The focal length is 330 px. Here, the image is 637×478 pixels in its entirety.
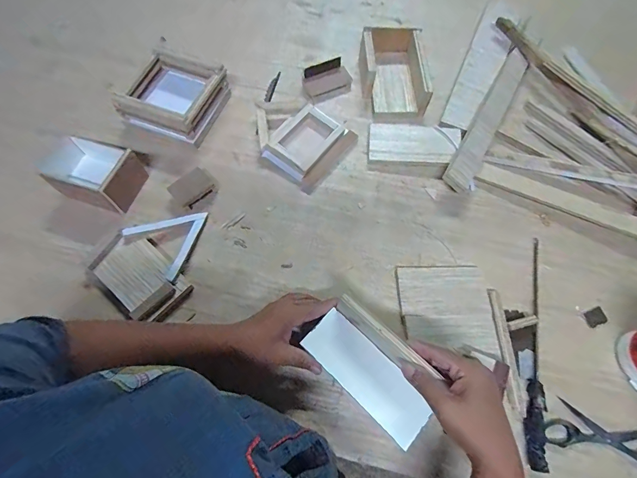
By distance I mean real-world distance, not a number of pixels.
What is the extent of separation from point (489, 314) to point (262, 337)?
1.045ft

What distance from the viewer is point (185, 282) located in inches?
18.58

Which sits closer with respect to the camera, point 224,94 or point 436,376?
point 436,376

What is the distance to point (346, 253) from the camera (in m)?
0.512

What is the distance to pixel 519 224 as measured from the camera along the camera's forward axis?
21.19 inches

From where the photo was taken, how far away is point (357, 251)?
1.688 ft

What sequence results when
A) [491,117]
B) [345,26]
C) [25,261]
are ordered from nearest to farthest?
1. [25,261]
2. [491,117]
3. [345,26]

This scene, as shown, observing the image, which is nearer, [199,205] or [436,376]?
[436,376]

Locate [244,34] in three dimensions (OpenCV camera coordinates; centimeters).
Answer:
(-14.5, -40.2, 65.4)

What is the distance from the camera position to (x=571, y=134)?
597 mm

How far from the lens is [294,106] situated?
0.619 m

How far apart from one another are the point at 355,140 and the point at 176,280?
37.4 cm

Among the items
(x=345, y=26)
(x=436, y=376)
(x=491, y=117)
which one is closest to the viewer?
(x=436, y=376)

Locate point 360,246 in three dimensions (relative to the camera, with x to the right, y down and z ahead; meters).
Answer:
(0.066, 0.011, 0.518)

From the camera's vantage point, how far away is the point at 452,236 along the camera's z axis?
0.527 m

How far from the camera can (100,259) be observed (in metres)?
0.470

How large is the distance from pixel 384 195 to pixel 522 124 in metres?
0.313

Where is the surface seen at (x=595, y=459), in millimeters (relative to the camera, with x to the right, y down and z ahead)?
(346, 274, 414)

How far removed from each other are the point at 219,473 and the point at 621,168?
2.324 feet

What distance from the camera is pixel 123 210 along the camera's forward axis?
0.516 meters

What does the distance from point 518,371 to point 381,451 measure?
8.48 inches

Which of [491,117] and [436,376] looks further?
[491,117]

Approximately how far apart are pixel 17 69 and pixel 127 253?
0.455 metres
